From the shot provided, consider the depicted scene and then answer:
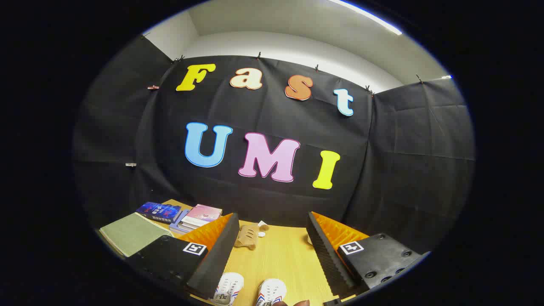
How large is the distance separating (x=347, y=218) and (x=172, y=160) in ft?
4.794

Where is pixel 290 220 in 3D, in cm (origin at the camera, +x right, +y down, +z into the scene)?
(10.2, 50.2, 89.7)

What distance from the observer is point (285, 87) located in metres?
0.880

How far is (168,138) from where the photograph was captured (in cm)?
81.2

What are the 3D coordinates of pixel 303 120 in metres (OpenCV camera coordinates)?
(0.183, -0.295, 0.898)

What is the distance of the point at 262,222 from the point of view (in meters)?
0.705

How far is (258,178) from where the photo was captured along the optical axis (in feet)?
2.868

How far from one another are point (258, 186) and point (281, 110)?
59.5 cm

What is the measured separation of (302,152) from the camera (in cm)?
90.1

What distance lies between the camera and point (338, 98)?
3.025 feet

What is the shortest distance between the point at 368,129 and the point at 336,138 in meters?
0.368

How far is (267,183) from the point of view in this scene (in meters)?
0.880

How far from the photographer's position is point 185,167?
2.729 feet

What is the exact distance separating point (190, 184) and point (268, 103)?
840 mm
